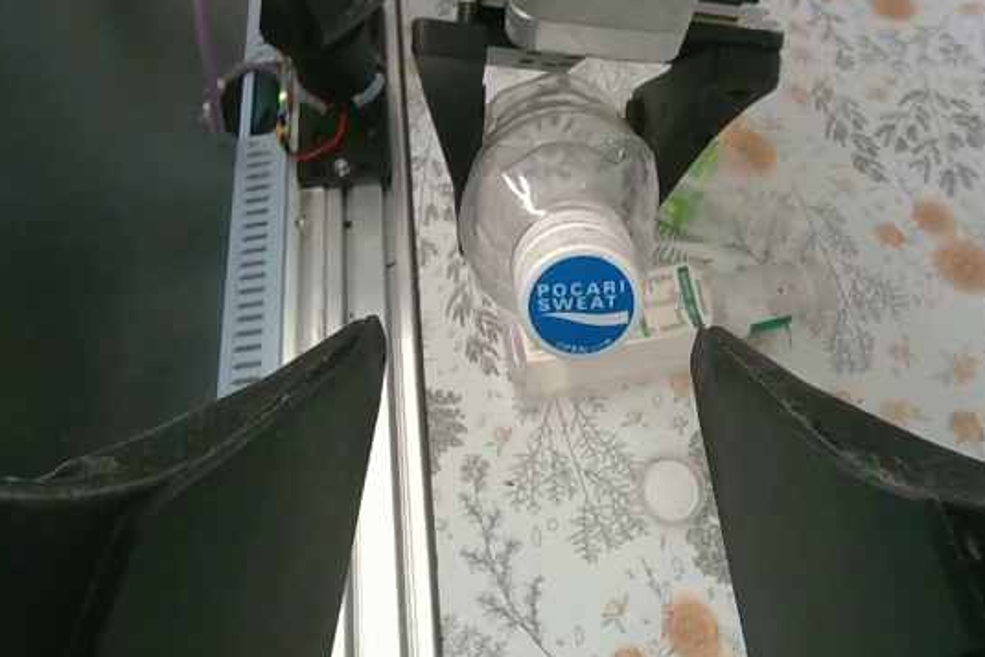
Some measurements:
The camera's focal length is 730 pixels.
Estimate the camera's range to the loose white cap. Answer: 43.0 cm
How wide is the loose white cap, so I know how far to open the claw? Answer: 3.5 cm
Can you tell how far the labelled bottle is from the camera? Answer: 42.9 cm
